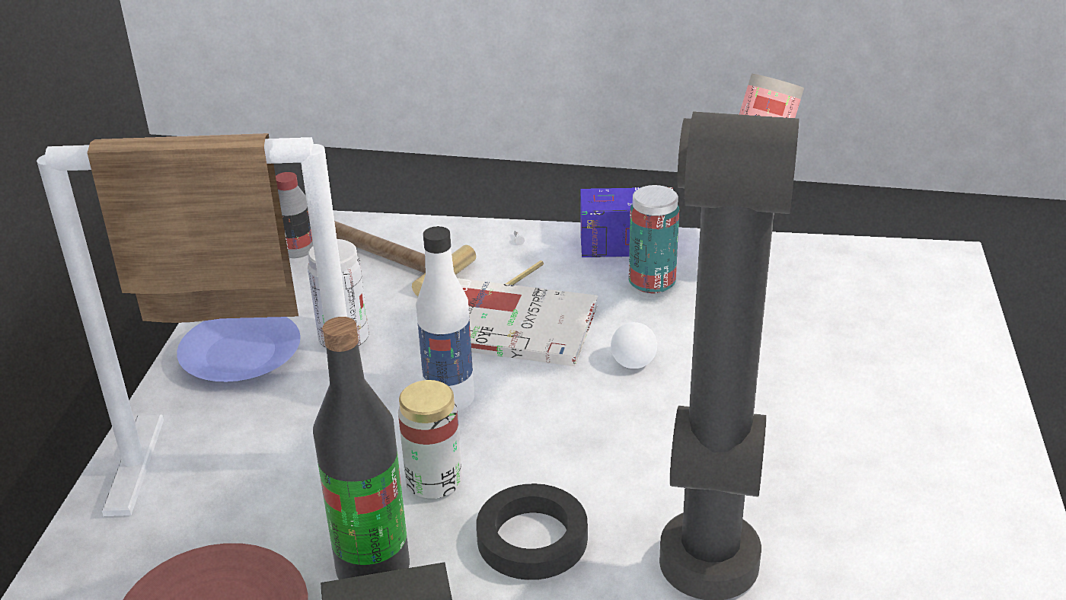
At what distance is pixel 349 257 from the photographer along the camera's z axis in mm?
1492

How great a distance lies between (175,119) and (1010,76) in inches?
105.41

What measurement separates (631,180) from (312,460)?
2.60m

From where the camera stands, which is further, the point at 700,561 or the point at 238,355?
the point at 238,355

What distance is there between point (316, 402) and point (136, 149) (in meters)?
0.43

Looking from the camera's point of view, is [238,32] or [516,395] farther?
[238,32]

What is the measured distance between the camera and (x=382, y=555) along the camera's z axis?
119.9 centimetres

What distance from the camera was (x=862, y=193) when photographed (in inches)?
148.25

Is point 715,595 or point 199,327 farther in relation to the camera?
point 199,327

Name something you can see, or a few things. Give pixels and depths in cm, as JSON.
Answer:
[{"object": "bottle", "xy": [294, 215], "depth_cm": 171.0}]

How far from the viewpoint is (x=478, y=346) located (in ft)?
5.06

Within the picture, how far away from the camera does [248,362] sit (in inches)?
60.60

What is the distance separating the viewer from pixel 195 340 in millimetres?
1565

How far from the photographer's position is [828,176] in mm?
3810

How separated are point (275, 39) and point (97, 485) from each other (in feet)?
9.13

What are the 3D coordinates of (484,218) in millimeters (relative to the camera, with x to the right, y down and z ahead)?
(-72, -121, 1827)

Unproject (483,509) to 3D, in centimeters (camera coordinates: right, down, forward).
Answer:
(-5.2, 22.0, 128.2)

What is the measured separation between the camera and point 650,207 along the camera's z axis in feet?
5.16
